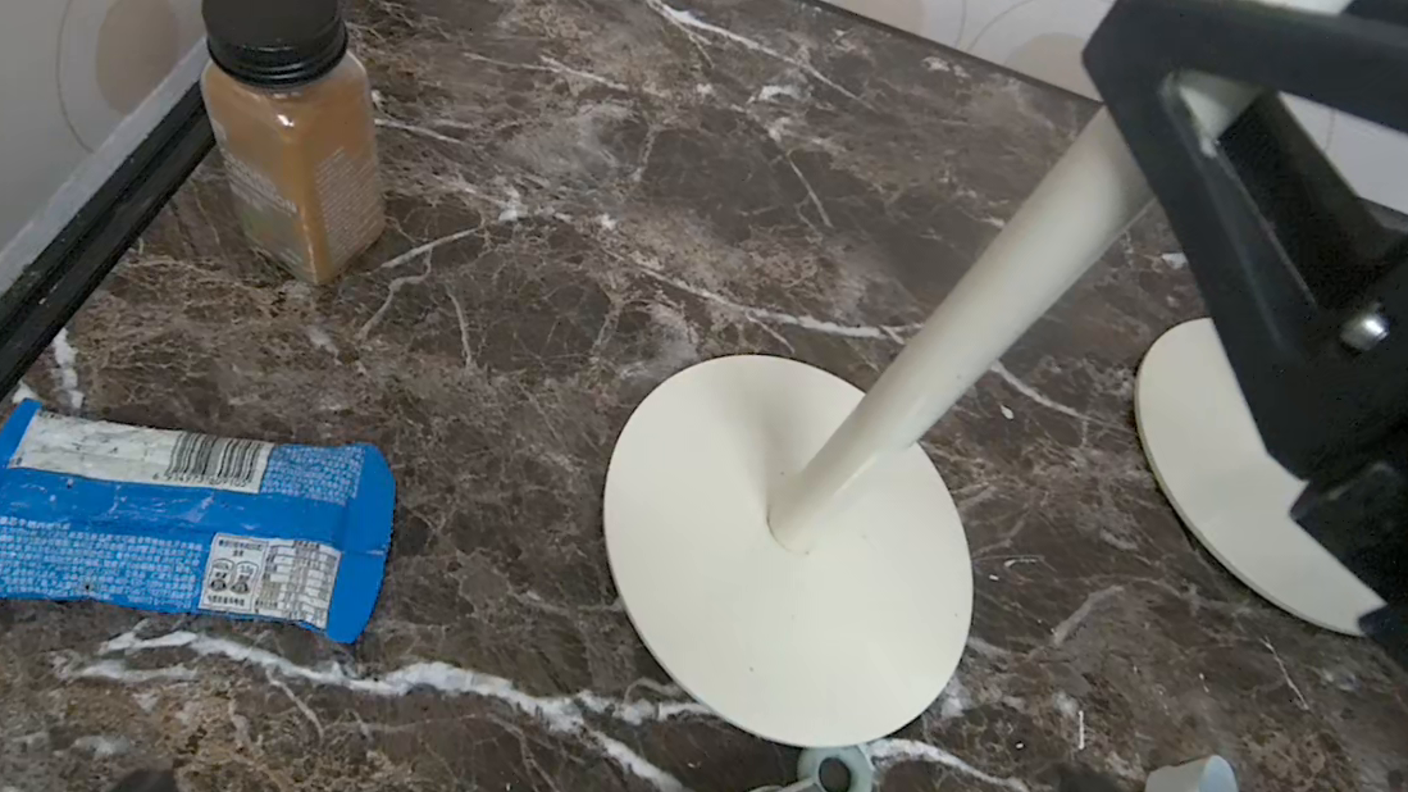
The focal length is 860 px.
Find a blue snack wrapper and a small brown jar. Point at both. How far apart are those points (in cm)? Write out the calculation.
Blue snack wrapper: pixel (147, 519), depth ≈ 27.4 cm
Small brown jar: pixel (283, 76), depth ≈ 27.1 cm
Gap across the image ≈ 13.8 cm
Depth gap = 27.4 − 27.1 = 0.3 cm
Straight-line distance = √(gap across the image² + depth gap²) = √(13.8² + 0.3²) = 13.8 cm
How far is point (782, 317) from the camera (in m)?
0.375
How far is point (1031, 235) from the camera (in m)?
0.188
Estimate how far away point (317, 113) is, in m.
0.283
